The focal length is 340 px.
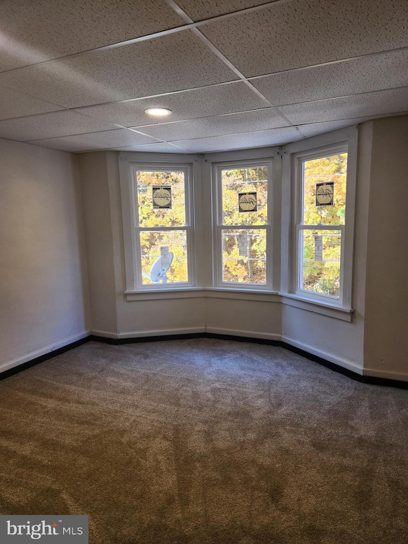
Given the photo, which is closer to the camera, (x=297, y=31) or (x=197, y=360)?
(x=297, y=31)

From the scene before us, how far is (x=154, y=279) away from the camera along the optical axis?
4.40 metres

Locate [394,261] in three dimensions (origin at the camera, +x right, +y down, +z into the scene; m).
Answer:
(1.68, -0.09, 2.97)

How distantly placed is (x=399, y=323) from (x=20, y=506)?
309 centimetres

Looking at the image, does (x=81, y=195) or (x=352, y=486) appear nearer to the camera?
(x=352, y=486)

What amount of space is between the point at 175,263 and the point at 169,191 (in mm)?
924

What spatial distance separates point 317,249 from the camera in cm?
363

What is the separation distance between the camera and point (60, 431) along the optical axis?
2.50m

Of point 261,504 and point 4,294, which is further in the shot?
point 4,294

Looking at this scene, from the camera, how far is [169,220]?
170 inches

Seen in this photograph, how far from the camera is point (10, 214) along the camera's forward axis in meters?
3.41

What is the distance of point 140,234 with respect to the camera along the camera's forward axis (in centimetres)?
429

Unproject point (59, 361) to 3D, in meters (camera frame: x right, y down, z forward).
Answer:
(-1.64, 1.01, 3.82)

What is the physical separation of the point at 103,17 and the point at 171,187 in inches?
116

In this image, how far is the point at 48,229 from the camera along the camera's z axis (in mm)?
3852

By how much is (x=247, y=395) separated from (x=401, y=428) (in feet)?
3.89

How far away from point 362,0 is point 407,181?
76.5 inches

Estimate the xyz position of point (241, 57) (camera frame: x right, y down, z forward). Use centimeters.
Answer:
(19, -109, 171)

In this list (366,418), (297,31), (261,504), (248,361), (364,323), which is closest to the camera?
(297,31)

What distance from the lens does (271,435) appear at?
2424 millimetres

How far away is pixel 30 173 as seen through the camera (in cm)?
361

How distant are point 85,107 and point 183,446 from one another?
8.12 feet

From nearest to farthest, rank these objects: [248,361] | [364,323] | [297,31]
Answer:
[297,31] → [364,323] → [248,361]
